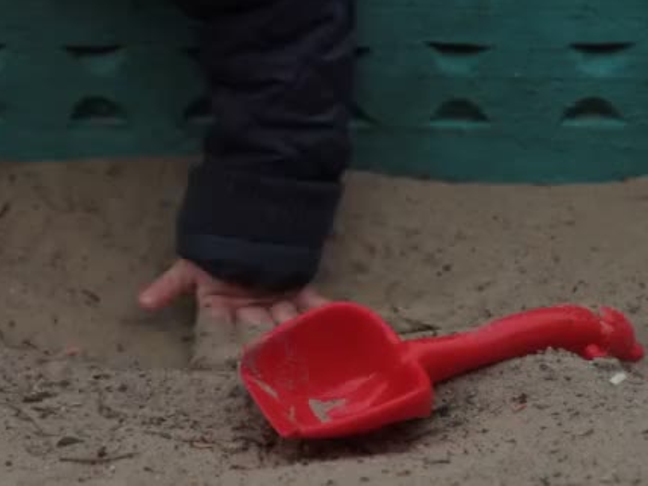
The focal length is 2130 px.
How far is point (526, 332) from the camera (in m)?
1.06
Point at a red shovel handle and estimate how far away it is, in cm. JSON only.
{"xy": [527, 339], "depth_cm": 106.0}
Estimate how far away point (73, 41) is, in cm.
129.9
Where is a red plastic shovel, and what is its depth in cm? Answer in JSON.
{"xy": [397, 373], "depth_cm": 104.5}
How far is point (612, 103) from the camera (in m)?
1.31
